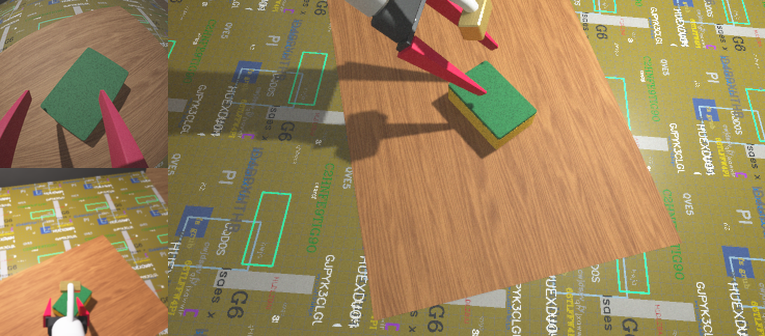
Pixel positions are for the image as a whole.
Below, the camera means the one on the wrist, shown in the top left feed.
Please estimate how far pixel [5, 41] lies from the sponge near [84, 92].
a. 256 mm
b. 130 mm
a
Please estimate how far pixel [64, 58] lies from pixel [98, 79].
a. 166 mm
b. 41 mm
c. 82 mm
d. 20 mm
c
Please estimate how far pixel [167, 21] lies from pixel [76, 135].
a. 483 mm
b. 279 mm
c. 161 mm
a
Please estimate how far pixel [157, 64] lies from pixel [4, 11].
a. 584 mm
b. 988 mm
a
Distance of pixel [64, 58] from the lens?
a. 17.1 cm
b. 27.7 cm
a
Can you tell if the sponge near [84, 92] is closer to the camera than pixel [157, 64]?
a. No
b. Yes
b
